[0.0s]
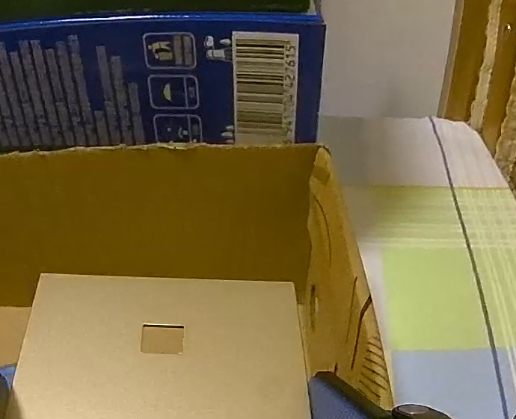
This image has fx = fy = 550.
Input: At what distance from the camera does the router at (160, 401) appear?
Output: 132mm.
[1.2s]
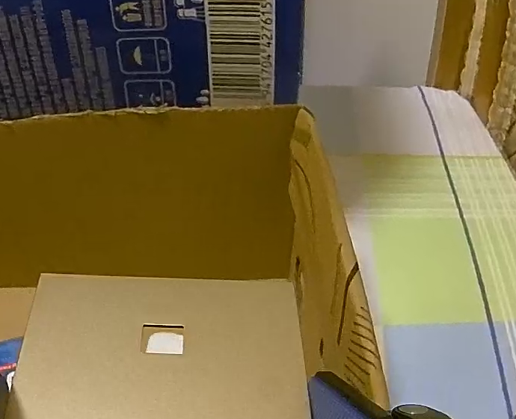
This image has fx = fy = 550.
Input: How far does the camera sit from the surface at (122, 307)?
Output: 153mm.
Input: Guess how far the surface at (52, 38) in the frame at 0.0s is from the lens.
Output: 292mm.
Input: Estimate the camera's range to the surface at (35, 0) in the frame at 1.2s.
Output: 266mm.
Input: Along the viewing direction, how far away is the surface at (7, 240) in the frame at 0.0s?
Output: 321mm.
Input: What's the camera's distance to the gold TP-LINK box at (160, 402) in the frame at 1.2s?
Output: 132mm.
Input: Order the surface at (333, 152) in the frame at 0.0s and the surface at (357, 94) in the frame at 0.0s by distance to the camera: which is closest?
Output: The surface at (333, 152) in the frame at 0.0s.
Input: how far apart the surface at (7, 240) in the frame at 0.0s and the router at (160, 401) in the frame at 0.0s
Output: 231mm.
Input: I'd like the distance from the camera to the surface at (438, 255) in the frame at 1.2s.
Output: 382mm.
